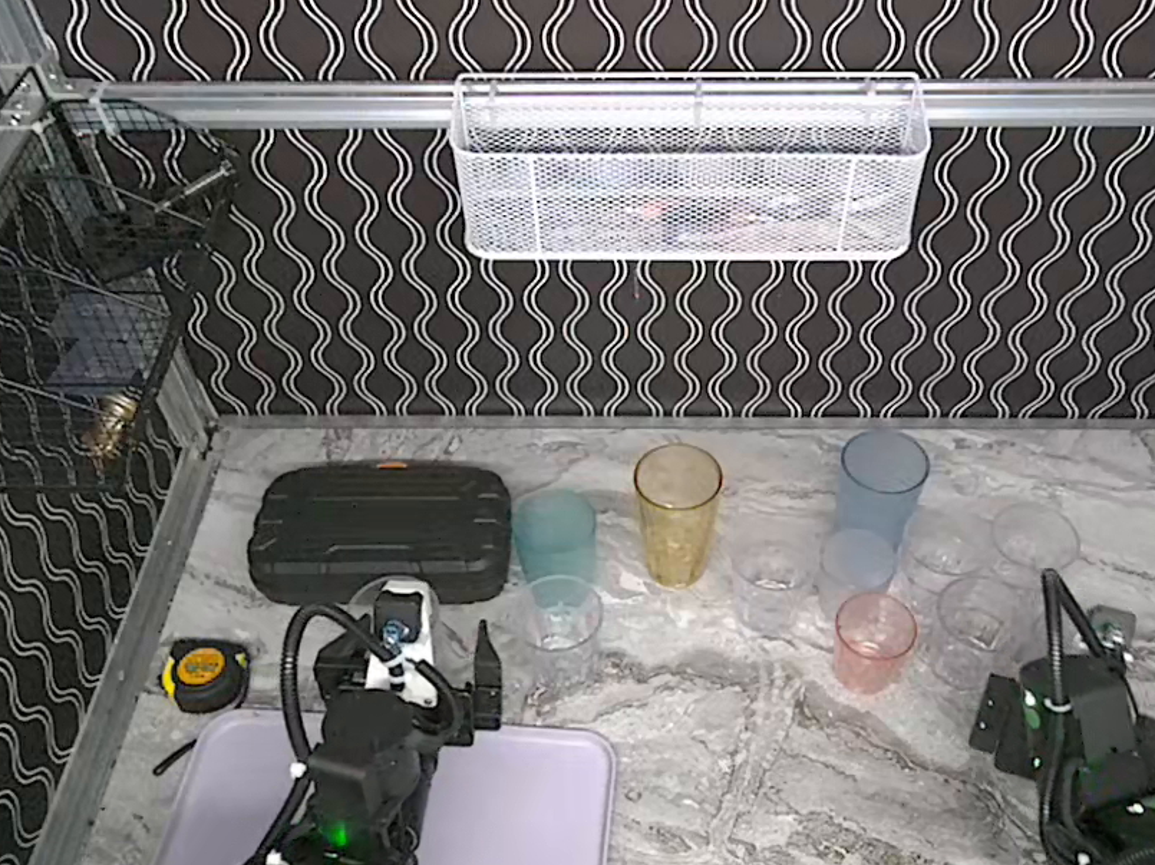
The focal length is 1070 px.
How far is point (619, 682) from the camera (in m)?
1.02
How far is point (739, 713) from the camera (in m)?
1.00
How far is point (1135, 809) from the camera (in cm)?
67.0
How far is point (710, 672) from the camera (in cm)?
102.4
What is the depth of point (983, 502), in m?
1.16
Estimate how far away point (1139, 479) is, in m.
1.18
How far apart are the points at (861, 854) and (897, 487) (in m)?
0.33
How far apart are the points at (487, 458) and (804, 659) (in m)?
0.42
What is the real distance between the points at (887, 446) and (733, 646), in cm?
24.2
